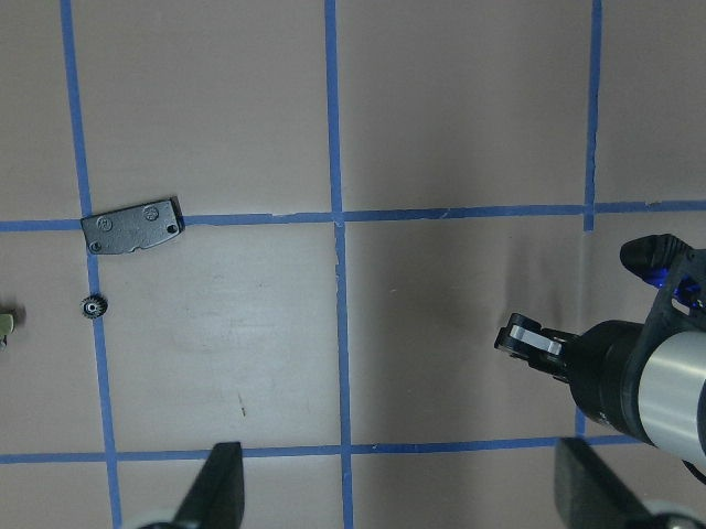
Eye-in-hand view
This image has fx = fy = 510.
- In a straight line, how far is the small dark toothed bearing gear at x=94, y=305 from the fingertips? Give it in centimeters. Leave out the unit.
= 42.7
